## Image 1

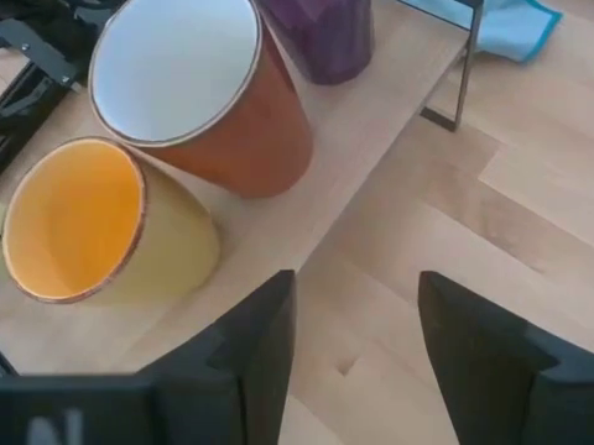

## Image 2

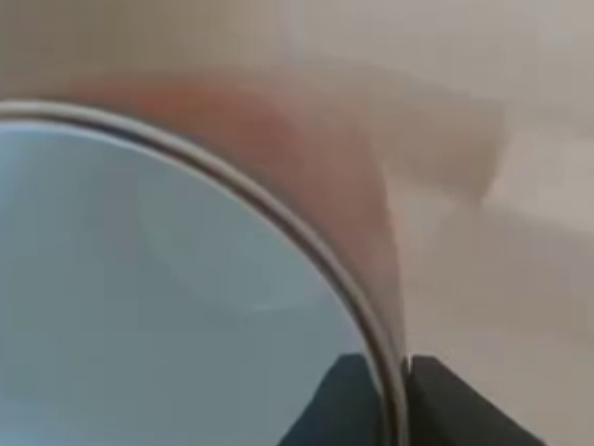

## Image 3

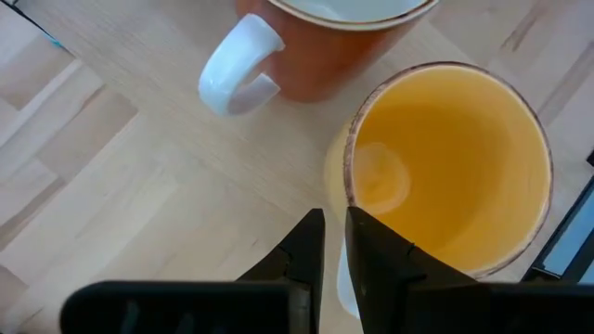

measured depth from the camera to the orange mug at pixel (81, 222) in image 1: 0.251 metres
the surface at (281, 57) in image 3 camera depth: 0.134 metres
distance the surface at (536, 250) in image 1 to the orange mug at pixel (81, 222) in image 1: 0.370 metres
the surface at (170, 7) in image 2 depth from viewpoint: 0.325 metres
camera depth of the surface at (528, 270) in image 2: 0.316 metres
